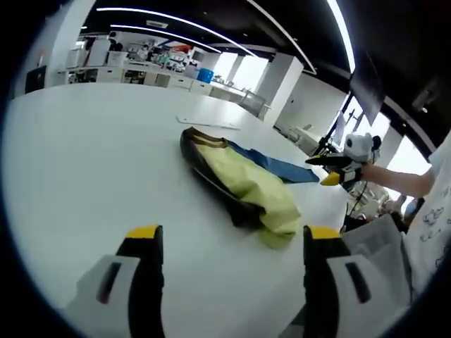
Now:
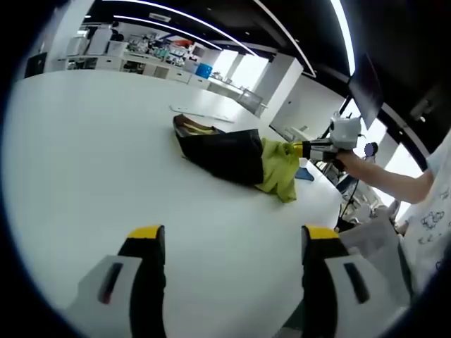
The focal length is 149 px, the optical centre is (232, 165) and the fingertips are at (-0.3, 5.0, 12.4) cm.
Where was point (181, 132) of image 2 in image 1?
[190, 144]
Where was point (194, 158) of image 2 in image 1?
[204, 171]
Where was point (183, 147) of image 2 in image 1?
[192, 161]
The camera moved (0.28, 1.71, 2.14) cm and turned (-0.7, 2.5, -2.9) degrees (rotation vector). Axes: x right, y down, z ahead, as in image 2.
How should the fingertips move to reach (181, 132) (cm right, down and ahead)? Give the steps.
Match in image 1: (190, 144)
Lens distortion: small
With the camera's turn undone = (190, 144) rotated by (0.7, -2.5, 2.9) degrees = (184, 140)
Parallax in y = 140 − 132 = 8 px, too small to triangulate
Estimated depth ≈ 30.9 cm
Right of the camera ≈ -11.1 cm
Down from the camera ≈ -7.4 cm
From the fingertips = (right, down, depth) − fingertips = (-11.1, -7.4, 30.9) − (-0.3, 5.0, 12.4) = (-10.8, -12.4, 18.5) cm
Would closing now pinch that exact spot? no
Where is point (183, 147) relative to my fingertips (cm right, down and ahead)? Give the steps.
Match in image 1: (192, 161)
Lens distortion: small
With the camera's turn undone = (192, 161) rotated by (0.7, -2.5, 2.9) degrees = (185, 157)
Parallax in y = 157 − 147 = 10 px
Pixels from centre = 157 − 165 = -8 px
Depth = (focal length × move down − pixels from centre × move ahead) ÷ parallax = (149 × 1.71 − (-8) × 2.14) ÷ 10 = (254.79 − (-17.12)) ÷ 10 = 271.91 ÷ 10 = 27.2 cm
Right of the camera ≈ -9.2 cm
Down from the camera ≈ -3.4 cm
From the fingertips = (right, down, depth) − fingertips = (-9.2, -3.4, 27.2) − (-0.3, 5.0, 12.4) = (-8.9, -8.4, 14.8) cm
Would closing now pinch that exact spot? no
